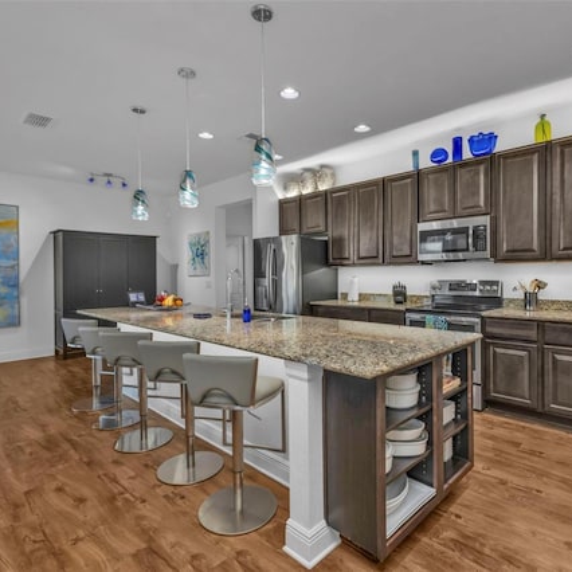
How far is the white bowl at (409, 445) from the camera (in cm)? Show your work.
Edges: (391, 448), (428, 439)
True size ~ 17.8 cm
Apparent size = sqrt((428 - 391)**2 + (448 - 439)**2) = 38 px
Focal length ~ 390 px
Distance = focal length * true size / apparent size = 390 * 17.8 / 38 = 182.7 cm
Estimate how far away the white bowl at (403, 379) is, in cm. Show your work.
Edges: (386, 385), (417, 378)
True size ~ 14.7 cm
Apparent size = sqrt((417 - 386)**2 + (385 - 378)**2) = 32 px
Distance = focal length * true size / apparent size = 390 * 14.7 / 32 = 179.2 cm
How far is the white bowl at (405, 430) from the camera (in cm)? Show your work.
Edges: (390, 441), (424, 423)
True size ~ 18.3 cm
Apparent size = sqrt((424 - 390)**2 + (441 - 423)**2) = 38 px
Distance = focal length * true size / apparent size = 390 * 18.3 / 38 = 187.8 cm
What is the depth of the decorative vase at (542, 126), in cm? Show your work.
Edges: (542, 113), (542, 142)
True size ~ 25.7 cm
Apparent size = 142 - 113 = 29 px
Distance = focal length * true size / apparent size = 390 * 25.7 / 29 = 345.6 cm
